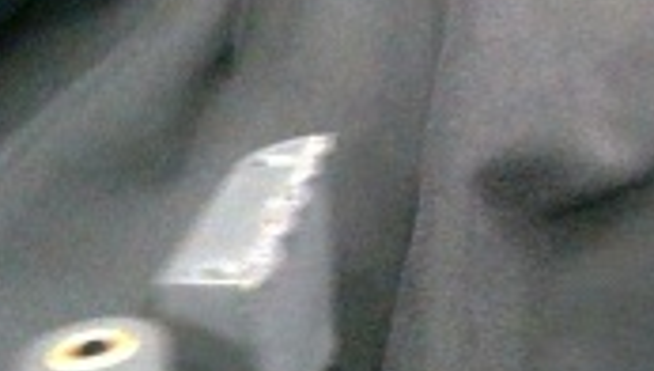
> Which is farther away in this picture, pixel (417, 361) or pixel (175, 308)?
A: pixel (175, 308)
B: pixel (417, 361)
B: pixel (417, 361)
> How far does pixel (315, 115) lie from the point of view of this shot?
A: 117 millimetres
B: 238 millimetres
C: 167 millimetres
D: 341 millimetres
C: 167 millimetres
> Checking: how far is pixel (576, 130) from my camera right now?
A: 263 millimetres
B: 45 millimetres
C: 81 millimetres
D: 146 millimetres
D: 146 millimetres
